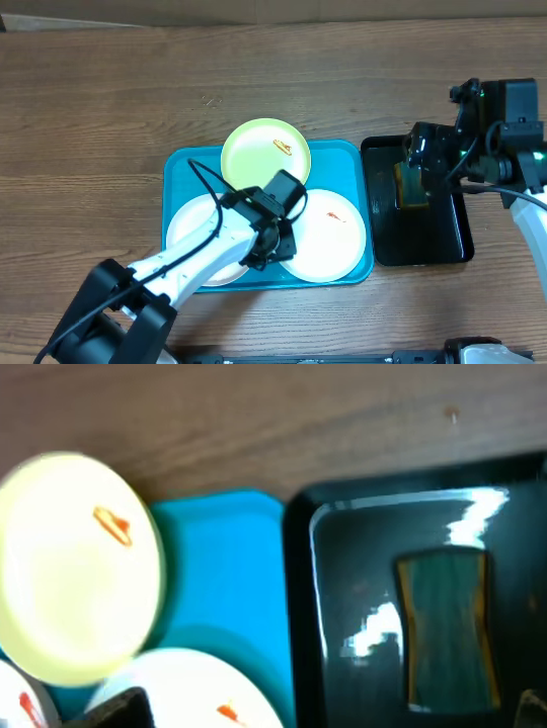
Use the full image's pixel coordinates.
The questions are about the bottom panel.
In this image, the sponge at x=449, y=632 sits on the gripper's right.
The scene depth at the sponge at x=449, y=632 is 27.7 centimeters.
